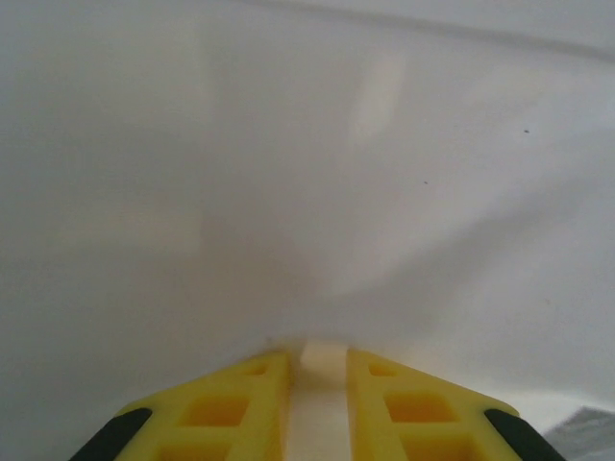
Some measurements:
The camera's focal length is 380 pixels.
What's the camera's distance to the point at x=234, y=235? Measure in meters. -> I'd estimate 0.088m.
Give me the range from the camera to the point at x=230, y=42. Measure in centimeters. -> Close to 8.3cm.
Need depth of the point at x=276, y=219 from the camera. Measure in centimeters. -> Maybe 9.2cm.
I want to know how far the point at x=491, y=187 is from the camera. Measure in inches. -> It's roughly 4.8in from the lens.
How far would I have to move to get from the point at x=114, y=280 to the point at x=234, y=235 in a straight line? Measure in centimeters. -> About 2.7cm.
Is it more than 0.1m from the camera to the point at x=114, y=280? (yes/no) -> No
